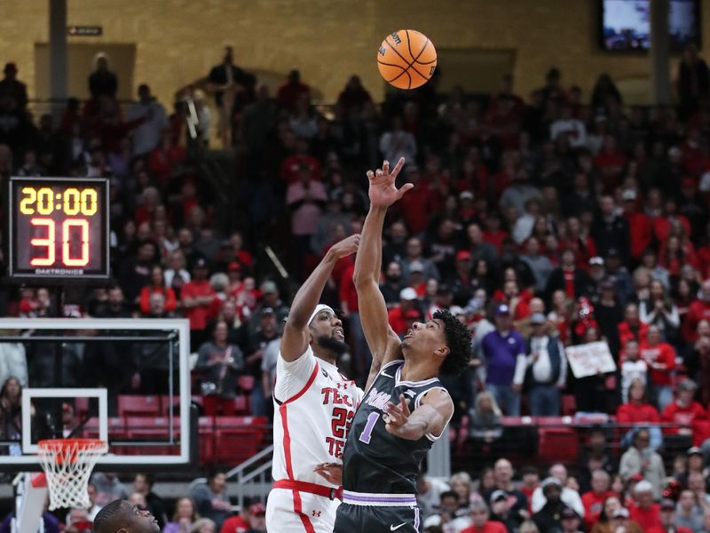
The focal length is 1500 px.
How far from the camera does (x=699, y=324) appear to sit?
18.8m

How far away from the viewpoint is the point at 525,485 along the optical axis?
16.5m

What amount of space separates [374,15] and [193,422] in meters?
17.4

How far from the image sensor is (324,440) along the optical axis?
9.05m

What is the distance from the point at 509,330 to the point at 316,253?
11.9 feet

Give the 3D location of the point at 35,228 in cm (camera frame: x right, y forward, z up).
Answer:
(-243, 1140, 29)

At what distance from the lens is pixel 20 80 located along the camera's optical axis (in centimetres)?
2542

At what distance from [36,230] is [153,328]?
3.78 feet

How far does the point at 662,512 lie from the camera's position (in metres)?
16.1

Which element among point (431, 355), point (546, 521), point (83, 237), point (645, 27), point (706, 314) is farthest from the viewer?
point (645, 27)

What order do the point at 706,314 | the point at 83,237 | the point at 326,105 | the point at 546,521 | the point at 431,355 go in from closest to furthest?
the point at 431,355 → the point at 83,237 → the point at 546,521 → the point at 706,314 → the point at 326,105

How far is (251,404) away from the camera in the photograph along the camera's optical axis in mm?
17547

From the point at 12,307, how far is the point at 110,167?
364cm

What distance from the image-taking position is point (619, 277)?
788 inches

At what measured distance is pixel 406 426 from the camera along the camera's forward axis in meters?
7.77

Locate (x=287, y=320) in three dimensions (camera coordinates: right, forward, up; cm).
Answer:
(-40, 885, -32)

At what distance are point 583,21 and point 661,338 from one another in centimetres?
1185

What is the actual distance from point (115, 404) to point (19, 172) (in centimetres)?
737

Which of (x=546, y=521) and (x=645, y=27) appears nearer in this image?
(x=546, y=521)

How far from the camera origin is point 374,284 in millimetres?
8875

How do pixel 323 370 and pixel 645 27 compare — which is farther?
pixel 645 27

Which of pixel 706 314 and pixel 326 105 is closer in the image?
pixel 706 314

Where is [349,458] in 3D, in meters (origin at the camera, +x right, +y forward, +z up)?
(-0.03, 8.31, -1.07)
